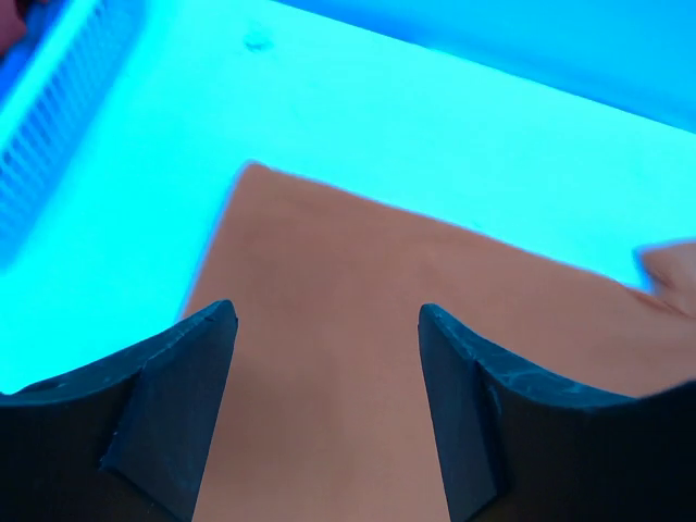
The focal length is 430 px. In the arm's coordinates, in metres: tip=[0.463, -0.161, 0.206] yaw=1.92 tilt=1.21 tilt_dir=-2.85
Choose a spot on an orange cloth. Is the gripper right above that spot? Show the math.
Orange cloth: at (327, 272)
Going straight down, the gripper lands at: (297, 364)
Offset right in the picture ≈ 0.021 m
Offset up in the picture ≈ 0.073 m
Picture right, in the arm's axes = (cos(yaw), sin(yaw)) = (cos(1.92), sin(1.92)) = (-0.342, 0.940)
Picture up, in the arm's axes = (-sin(yaw), cos(yaw)) = (-0.940, -0.342)
Move = offset right · picture right + offset up · picture up = 0.021 · (-0.342, 0.940) + 0.073 · (-0.940, -0.342) = (-0.076, -0.005) m
Goal = tip + move = (0.463, -0.161) + (-0.076, -0.005) = (0.387, -0.166) m
Distance to move = √((-0.076)² + (-0.005)²) = 0.076 m
Lined up (within 0.02 m)? 0.076 ≥ 0.02, so no
